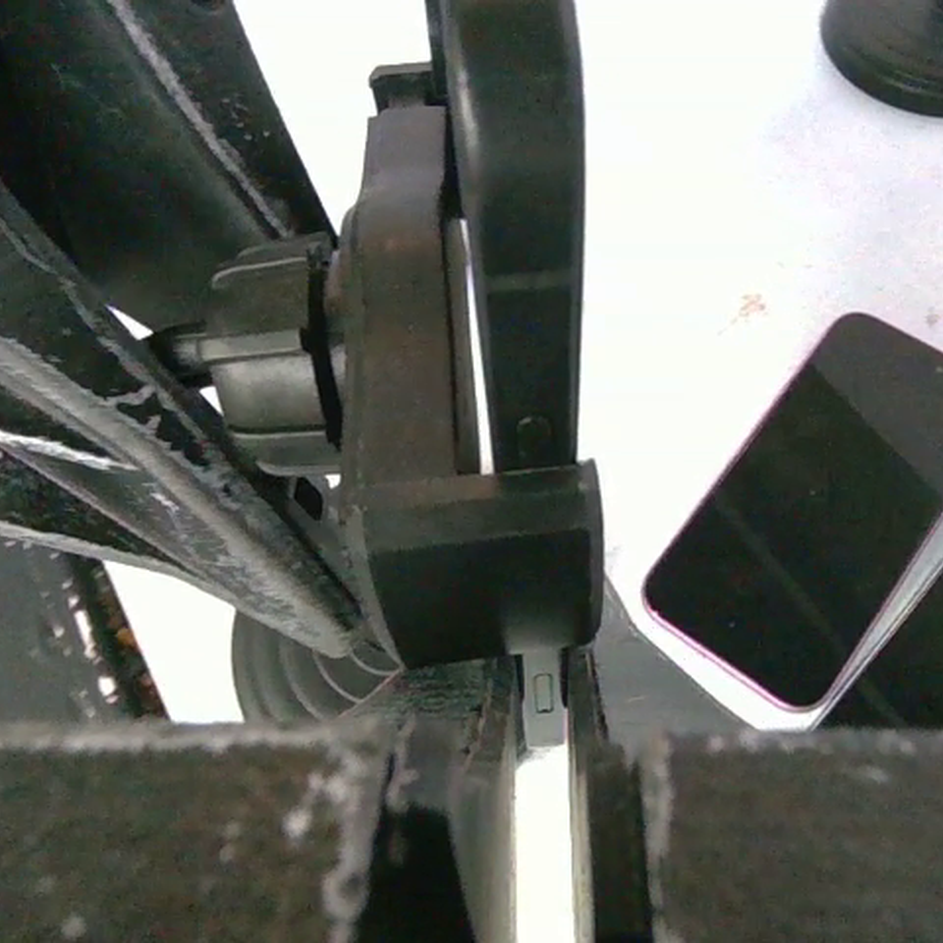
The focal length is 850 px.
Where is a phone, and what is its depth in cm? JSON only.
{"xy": [771, 580], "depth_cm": 28.7}
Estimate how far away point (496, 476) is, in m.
0.077
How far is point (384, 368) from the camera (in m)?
0.082
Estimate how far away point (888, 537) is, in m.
0.289
